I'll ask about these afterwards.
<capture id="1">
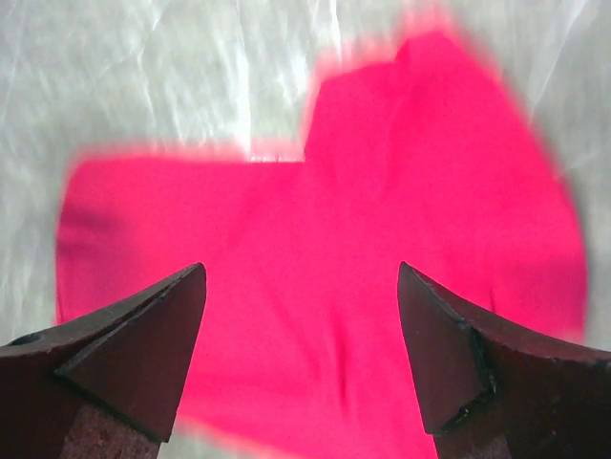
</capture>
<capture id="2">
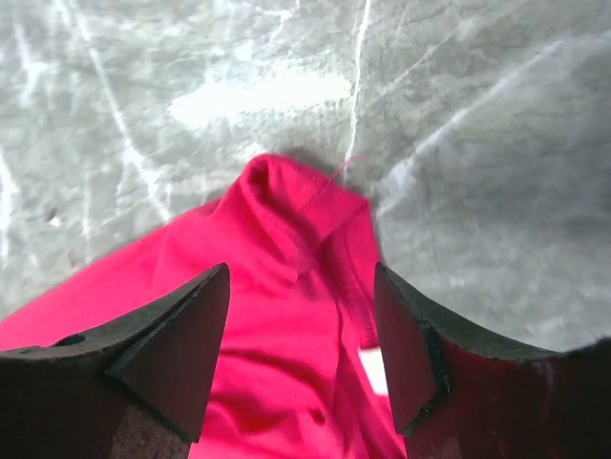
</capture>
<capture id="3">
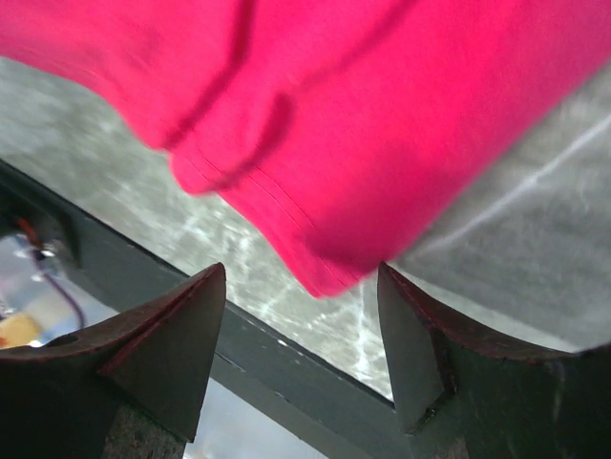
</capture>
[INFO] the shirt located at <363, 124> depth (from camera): 0.126 m.
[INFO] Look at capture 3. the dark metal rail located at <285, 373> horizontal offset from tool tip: Left by 0.014 m.
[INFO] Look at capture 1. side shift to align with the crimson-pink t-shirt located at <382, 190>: Right by 0.063 m.
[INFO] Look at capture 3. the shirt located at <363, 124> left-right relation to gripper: Right.
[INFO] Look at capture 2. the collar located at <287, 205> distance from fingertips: 0.051 m.
